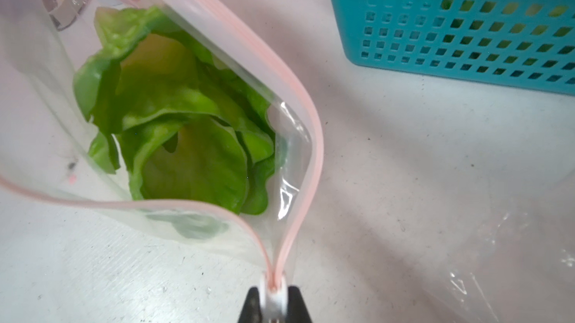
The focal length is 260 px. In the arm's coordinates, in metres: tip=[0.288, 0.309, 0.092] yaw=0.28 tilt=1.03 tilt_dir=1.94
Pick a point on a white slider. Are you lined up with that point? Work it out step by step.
White slider: pixel (272, 297)
Going straight down, the gripper lands at: (272, 301)
Error right in the image ~ 0.002 m
Error up in the image ~ 0.000 m
Image right, in the arm's axes = (cos(yaw), sin(yaw)) = (cos(0.28), sin(0.28)) = (0.961, 0.276)
Image up, in the arm's axes = (-sin(yaw), cos(yaw)) = (-0.276, 0.961)
Move = error right * image right + error up * image up = 0.002 * (0.961, 0.276) + 0.000 * (-0.276, 0.961) = (0.002, 0.001) m
Goal = tip + move = (0.288, 0.309) + (0.002, 0.001) = (0.290, 0.310) m
Distance to move = sqrt(0.002**2 + 0.001**2) = 0.002 m
Lined up (within 0.02 m)? 0.002 < 0.02, so yes
